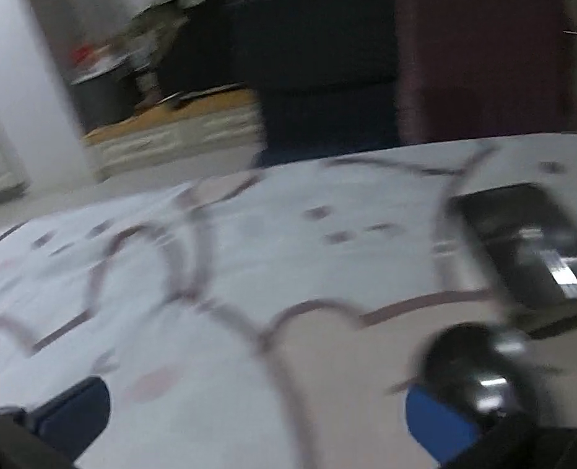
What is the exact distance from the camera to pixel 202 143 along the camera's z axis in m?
2.08

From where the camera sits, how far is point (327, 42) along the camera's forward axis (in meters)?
1.00

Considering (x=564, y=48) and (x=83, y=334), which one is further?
(x=564, y=48)

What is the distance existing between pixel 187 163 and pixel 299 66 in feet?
3.95

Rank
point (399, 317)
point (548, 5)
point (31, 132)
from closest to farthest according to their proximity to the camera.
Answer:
point (399, 317)
point (548, 5)
point (31, 132)

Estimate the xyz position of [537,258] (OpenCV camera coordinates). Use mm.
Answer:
(202, 15, 334)

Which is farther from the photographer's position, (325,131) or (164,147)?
(164,147)

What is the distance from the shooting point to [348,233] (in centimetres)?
44.0

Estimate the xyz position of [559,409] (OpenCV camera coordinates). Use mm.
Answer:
(189, 114, 261)

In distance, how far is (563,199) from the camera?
429mm

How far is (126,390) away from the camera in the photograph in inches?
13.14

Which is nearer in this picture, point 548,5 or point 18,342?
point 18,342

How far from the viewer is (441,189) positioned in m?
0.47

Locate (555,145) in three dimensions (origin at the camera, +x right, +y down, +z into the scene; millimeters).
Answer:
(338, -120, 510)

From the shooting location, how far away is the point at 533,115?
1.82 metres

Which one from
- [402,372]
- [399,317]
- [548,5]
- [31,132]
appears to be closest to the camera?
[402,372]

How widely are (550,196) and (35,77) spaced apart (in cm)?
207.5

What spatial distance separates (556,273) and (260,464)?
260 millimetres

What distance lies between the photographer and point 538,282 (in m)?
0.31

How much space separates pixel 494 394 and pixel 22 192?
2.47 metres

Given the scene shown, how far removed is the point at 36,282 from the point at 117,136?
1.72 metres

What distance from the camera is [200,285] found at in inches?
16.37

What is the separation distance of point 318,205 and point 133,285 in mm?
206
